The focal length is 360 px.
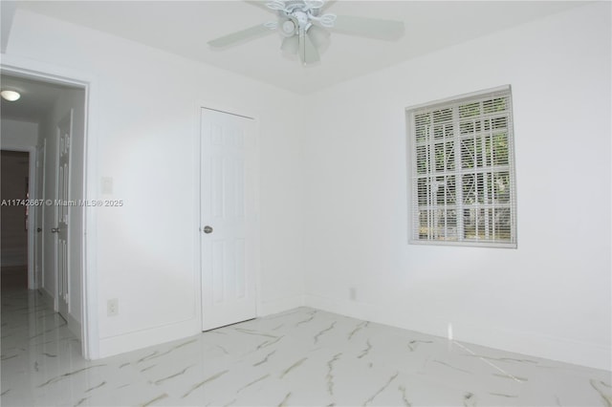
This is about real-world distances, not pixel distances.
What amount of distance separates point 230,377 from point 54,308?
2854mm

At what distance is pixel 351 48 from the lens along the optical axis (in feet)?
10.2

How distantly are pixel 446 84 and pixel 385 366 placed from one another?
2.37 m

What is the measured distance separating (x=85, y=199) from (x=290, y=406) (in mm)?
2099

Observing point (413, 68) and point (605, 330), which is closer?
point (605, 330)

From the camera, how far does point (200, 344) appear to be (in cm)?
301

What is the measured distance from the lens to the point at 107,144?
2.83m

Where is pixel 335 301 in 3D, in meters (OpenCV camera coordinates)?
(0.32, 1.07, 3.93)

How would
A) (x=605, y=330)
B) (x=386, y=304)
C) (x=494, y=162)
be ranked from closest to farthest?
(x=605, y=330), (x=494, y=162), (x=386, y=304)

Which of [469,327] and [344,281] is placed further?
[344,281]

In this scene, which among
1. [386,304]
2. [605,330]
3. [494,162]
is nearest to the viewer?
[605,330]

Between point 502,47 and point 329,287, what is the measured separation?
9.12 feet

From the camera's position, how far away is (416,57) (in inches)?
131

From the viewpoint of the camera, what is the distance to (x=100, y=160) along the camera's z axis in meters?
2.80

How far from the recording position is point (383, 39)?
2.93 metres

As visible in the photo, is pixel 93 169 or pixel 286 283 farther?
pixel 286 283

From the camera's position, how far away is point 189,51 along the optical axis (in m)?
3.14

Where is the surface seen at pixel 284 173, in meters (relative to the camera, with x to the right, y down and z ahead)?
(-0.25, -0.35, 4.16)

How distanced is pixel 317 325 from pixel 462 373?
1.43 metres

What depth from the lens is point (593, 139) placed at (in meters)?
2.47

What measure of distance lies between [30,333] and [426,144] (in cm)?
401

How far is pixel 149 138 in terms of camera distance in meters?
3.05

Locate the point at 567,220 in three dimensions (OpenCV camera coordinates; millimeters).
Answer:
(1855, 119, 2557)
